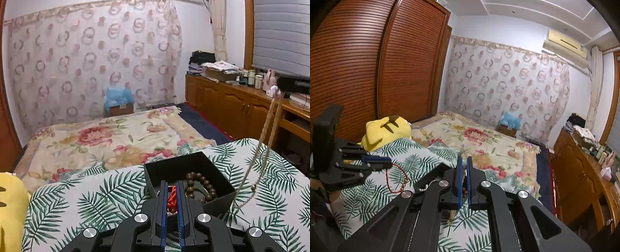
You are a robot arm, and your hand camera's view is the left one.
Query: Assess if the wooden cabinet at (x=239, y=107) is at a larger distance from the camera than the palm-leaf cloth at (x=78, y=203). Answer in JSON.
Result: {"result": true}
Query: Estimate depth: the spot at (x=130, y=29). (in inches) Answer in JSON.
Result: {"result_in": 71.5}
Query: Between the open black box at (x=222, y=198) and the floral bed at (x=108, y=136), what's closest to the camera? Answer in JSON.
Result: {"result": "open black box"}
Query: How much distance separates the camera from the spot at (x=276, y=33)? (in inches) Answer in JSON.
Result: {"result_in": 48.6}
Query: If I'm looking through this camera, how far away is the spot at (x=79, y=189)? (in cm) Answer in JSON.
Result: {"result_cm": 31.8}
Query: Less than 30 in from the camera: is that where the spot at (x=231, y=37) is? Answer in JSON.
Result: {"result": false}
